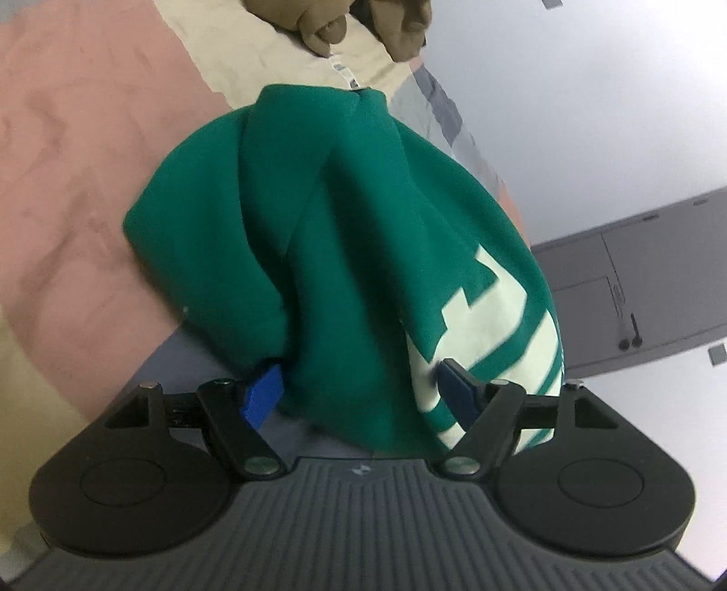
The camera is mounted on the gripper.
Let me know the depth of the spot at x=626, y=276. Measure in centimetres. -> Approximately 145.0 cm
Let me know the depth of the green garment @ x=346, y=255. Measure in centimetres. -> Approximately 12.6 cm
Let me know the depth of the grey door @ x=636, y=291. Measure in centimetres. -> Approximately 135.0 cm
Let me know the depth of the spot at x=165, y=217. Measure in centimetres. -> Approximately 12.5 cm
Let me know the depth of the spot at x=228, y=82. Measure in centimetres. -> Approximately 19.9 cm
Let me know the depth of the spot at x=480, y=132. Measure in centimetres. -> Approximately 162.3 cm
